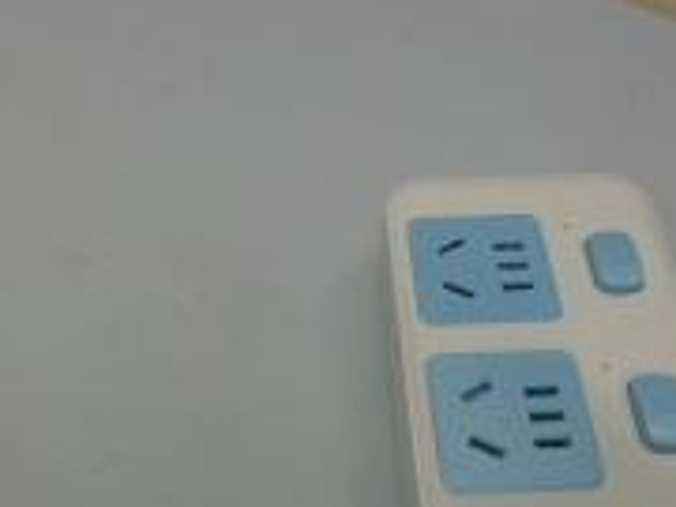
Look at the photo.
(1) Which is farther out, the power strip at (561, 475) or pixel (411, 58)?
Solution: Pixel (411, 58)
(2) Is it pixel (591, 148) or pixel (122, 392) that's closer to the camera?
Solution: Pixel (122, 392)
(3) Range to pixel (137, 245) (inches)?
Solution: 9.8 inches
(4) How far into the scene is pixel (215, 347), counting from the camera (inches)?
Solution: 8.8 inches
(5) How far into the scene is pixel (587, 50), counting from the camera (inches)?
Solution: 12.2 inches
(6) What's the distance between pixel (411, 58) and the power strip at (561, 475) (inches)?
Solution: 7.2 inches
